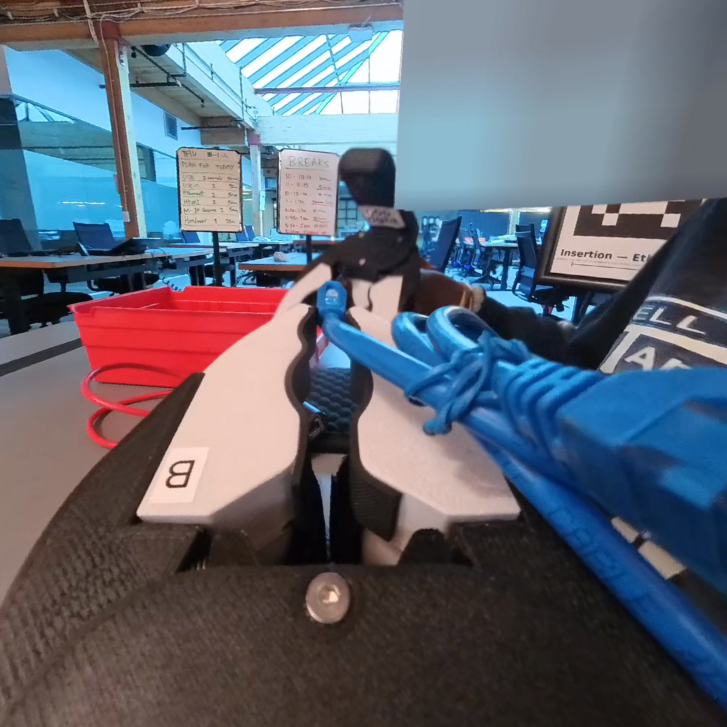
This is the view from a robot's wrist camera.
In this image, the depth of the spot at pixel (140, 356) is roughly 0.442 metres.
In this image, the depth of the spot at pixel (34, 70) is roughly 3.949 metres.
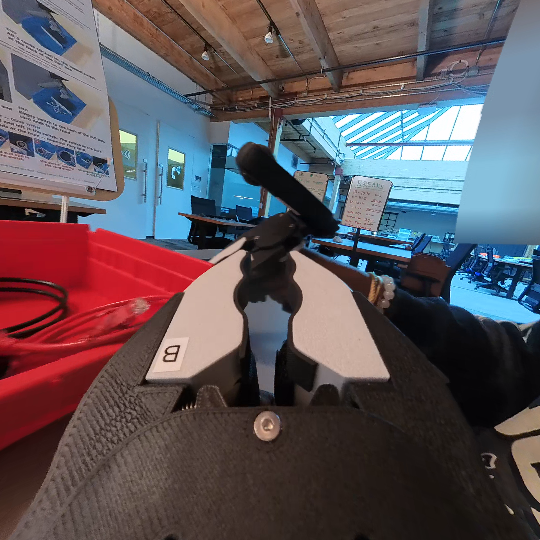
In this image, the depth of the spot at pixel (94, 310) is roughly 0.267 metres.
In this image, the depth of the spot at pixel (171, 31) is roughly 3.599 metres.
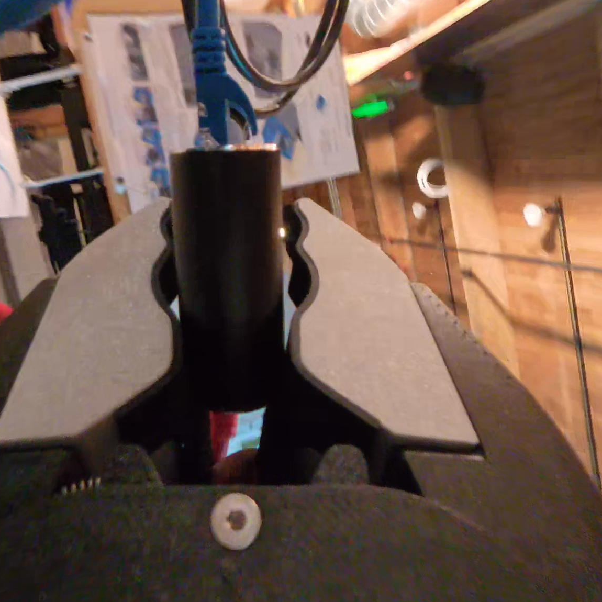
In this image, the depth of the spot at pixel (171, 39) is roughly 0.529 metres.
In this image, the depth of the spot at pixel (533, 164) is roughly 3.095 metres.
